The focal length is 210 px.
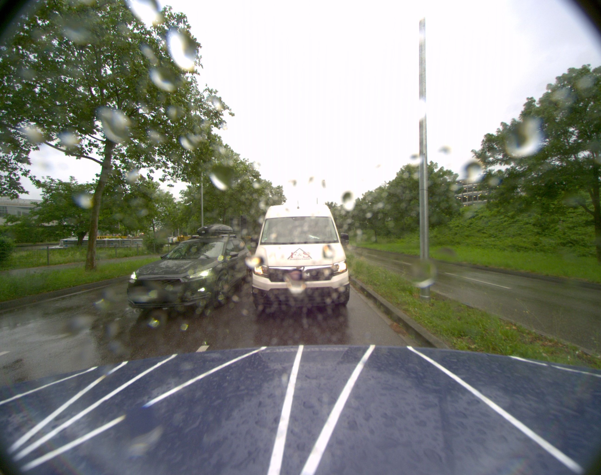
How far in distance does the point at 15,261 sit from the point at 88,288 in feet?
46.1

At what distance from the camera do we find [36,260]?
48.3 ft

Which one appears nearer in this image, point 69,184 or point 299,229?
point 299,229

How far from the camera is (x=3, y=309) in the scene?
208 inches

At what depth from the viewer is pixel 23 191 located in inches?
353

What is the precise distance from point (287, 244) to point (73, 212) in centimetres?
2909

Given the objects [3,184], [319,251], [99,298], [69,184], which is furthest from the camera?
[69,184]

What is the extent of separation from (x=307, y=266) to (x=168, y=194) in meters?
48.4

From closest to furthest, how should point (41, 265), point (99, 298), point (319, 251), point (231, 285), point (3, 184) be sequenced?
point (319, 251), point (231, 285), point (99, 298), point (3, 184), point (41, 265)

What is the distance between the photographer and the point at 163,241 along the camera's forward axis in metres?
25.8

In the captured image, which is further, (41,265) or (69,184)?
(69,184)

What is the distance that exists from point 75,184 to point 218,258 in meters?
28.4

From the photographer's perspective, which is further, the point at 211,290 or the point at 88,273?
the point at 88,273

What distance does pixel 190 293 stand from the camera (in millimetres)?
4107

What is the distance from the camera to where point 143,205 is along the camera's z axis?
561 inches

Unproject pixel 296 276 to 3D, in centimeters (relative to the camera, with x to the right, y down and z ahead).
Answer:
(-9, 66, 378)

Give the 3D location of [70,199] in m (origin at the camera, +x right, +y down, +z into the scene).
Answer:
(-24.38, -4.29, 22.25)

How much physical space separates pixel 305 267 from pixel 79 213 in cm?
2972

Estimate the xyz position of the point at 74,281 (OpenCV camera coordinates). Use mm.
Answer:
(-8179, 1487, 7583)

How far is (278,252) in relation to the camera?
14.6ft

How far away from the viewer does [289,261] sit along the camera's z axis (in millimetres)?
4101

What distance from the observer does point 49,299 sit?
244 inches

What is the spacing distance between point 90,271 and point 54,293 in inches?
139
